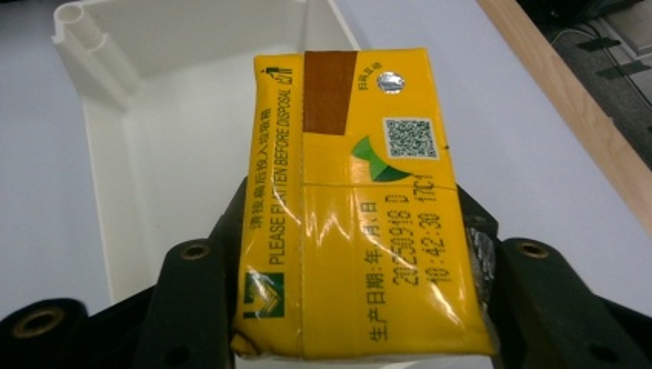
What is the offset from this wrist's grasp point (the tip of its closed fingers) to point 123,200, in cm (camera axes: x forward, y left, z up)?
(14.1, 16.3, -0.6)

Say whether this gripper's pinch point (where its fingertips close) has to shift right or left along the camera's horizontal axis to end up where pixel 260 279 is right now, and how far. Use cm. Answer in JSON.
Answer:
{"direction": "left", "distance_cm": 2.2}

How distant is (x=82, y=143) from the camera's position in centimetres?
28.6

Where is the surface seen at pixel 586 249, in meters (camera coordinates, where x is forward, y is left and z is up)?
(0.271, -0.213, -0.054)

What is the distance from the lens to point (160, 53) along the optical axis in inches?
11.37

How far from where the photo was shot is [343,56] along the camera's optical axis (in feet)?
0.297

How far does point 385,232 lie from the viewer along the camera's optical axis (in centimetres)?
7.1

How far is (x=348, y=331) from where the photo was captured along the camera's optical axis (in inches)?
2.52

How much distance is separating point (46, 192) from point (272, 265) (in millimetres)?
292

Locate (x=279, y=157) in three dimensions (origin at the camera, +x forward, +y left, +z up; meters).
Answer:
(0.079, 0.011, 0.006)

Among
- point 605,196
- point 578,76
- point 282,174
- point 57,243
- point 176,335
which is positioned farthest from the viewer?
point 578,76

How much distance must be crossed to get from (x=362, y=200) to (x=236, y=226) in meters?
0.031

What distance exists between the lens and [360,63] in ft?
0.294

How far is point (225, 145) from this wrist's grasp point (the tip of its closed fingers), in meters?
0.204

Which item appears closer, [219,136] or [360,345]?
[360,345]

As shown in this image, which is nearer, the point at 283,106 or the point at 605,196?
the point at 283,106

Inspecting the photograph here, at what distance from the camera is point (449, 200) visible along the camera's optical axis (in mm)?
74

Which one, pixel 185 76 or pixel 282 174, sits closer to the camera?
pixel 282 174

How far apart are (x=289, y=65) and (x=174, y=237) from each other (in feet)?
0.690

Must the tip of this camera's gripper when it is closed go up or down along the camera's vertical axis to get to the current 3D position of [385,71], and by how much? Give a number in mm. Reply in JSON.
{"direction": "up", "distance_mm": 36}

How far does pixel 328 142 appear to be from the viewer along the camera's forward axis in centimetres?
8.0

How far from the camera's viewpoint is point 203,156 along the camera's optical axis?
0.929ft

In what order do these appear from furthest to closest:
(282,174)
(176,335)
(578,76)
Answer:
1. (578,76)
2. (282,174)
3. (176,335)

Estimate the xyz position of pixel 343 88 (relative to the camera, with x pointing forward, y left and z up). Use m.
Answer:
(0.086, -0.005, 0.025)

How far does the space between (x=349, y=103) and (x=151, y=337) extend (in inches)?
2.53

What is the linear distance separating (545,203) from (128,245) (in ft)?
1.101

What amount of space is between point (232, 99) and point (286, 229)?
26.1cm
